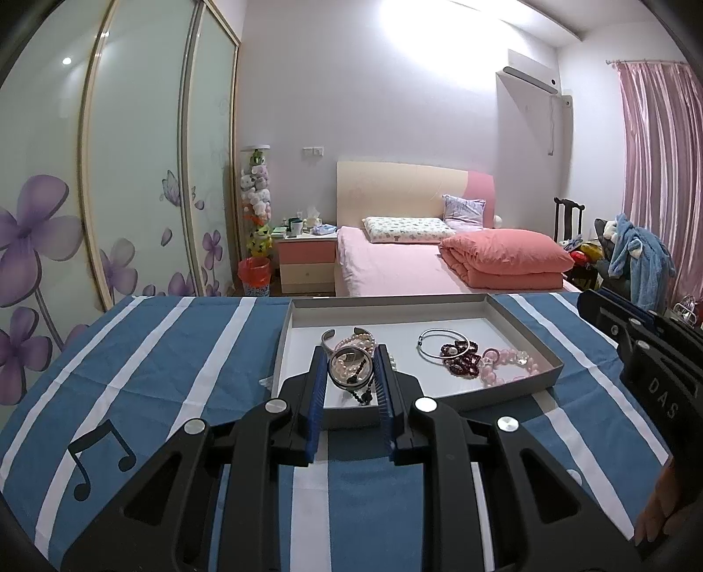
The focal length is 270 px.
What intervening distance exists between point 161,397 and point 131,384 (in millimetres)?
59

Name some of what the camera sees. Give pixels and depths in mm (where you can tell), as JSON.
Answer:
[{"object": "blue cloth", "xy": [185, 352], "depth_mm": 308}, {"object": "shallow grey tray", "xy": [519, 326], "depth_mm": 334}, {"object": "thin silver ring", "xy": [350, 368]}, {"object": "pink bed", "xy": [396, 264], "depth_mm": 1506}, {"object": "silver bangle", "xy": [442, 343]}, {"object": "dark red bead bracelet", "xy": [462, 368]}]

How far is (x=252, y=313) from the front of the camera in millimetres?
417

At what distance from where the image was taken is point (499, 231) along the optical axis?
1.364 metres

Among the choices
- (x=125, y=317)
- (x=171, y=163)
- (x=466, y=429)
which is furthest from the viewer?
(x=171, y=163)

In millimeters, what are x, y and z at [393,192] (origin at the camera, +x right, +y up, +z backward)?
(352, 771, -2151)

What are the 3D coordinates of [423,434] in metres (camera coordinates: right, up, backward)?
(0.021, -0.043, -0.068)

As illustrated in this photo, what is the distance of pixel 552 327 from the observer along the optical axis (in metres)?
0.373

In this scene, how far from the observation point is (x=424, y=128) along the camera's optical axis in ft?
6.619

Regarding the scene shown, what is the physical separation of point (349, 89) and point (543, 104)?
218.2 cm

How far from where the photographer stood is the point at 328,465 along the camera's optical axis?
0.614ft

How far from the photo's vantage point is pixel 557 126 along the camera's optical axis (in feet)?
6.593

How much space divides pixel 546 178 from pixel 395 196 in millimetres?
1849

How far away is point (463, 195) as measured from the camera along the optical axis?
2191 mm

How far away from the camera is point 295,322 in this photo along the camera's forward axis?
384mm

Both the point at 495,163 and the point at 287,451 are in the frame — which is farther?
the point at 495,163

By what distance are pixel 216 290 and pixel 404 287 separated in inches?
51.71
